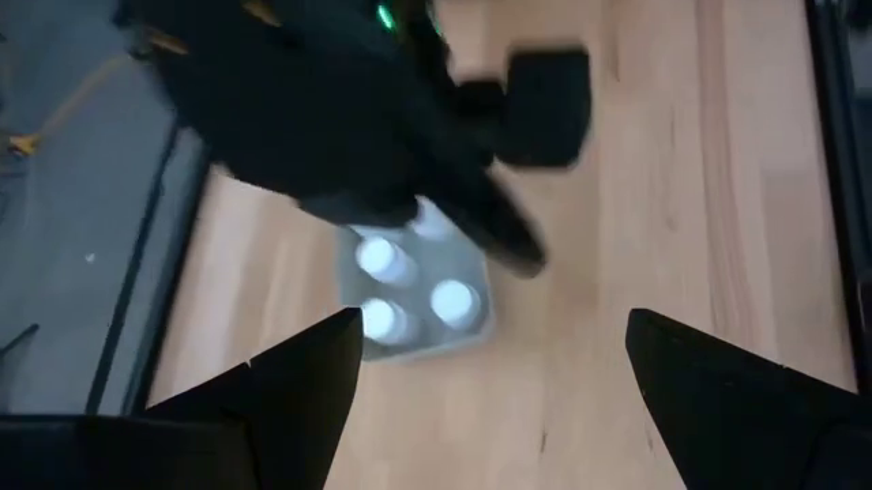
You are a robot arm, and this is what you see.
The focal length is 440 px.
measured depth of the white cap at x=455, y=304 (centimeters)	37.7
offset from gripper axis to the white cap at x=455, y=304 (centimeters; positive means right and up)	(0.2, -11.7)
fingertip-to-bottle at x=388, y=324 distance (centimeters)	29.3
